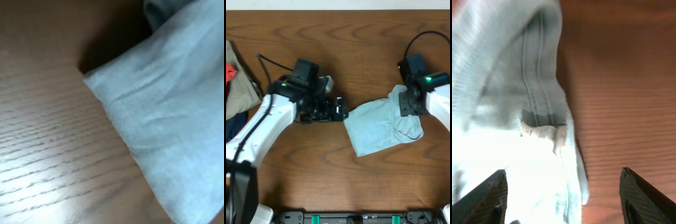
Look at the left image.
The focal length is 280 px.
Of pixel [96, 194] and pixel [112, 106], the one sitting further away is pixel [96, 194].
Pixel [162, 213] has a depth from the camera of 25cm.
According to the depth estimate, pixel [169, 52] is 15cm from the camera.
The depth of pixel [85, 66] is 17cm.
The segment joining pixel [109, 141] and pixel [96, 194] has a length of 4cm.
